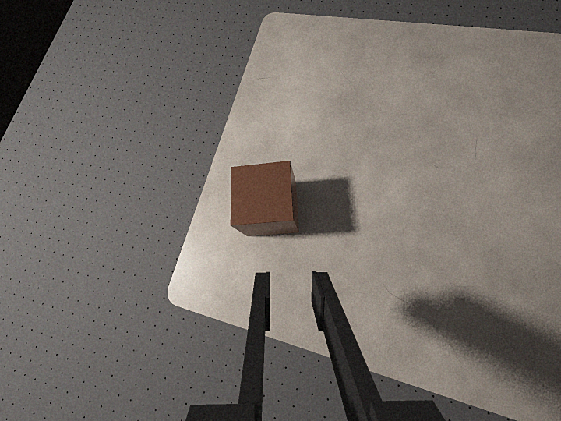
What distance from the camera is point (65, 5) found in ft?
1.70

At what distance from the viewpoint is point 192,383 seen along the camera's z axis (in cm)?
22.1

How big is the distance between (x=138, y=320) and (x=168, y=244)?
7.0 centimetres

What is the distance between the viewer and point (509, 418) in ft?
0.61

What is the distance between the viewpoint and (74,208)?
282 mm

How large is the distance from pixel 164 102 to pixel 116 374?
0.27 metres

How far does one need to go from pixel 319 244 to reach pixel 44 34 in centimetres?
62.9

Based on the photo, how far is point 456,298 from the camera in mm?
208

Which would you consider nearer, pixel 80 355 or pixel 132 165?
pixel 80 355

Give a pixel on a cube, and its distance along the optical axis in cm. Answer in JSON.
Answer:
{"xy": [264, 199], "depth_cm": 20.2}

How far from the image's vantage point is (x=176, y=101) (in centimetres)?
29.8

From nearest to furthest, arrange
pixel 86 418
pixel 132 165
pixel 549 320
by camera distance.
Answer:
pixel 549 320 < pixel 86 418 < pixel 132 165

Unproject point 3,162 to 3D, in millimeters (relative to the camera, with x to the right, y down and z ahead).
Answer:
(-315, -55, 313)

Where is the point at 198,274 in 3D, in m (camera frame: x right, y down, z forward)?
(-0.073, 0.056, 0.244)

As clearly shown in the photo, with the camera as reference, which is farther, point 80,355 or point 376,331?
point 80,355

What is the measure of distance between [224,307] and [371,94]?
0.24 m

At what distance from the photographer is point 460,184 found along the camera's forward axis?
23.0 cm

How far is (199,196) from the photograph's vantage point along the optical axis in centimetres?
26.4
